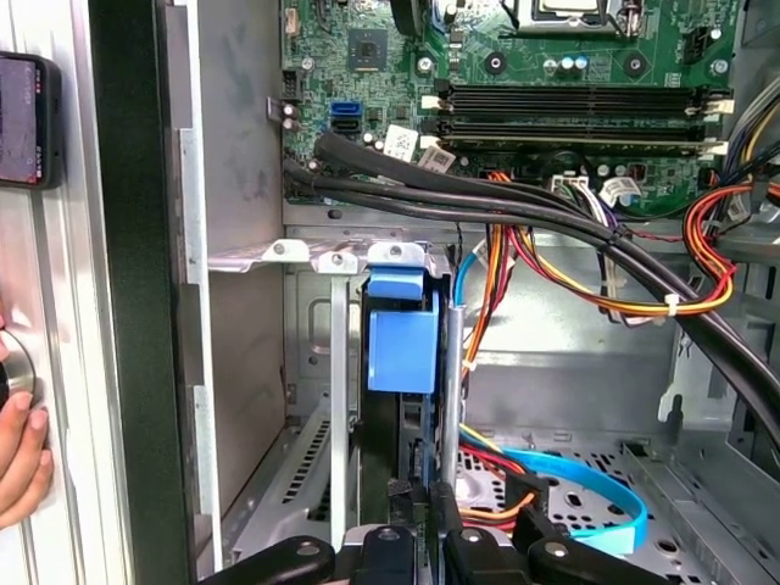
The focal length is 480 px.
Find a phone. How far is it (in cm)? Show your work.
Position in the image: (31, 79)
Edges: (31, 55), (31, 188)
Span in the image = 188 - 55 = 133 px
Physical span ~ 7.9 cm
Distance from the camera = focal length * physical span / span in the image = 480 * 7.9 / 133 = 28.5 cm
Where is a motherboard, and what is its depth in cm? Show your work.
Position in the image: (531, 90)
Edges: (285, 107), (731, 107)
Span in the image = 731 - 285 = 446 px
Physical span ~ 23.4 cm
Distance from the camera = focal length * physical span / span in the image = 480 * 23.4 / 446 = 25.2 cm
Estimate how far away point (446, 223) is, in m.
0.292
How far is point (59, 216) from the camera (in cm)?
31.8
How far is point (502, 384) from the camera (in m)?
0.314
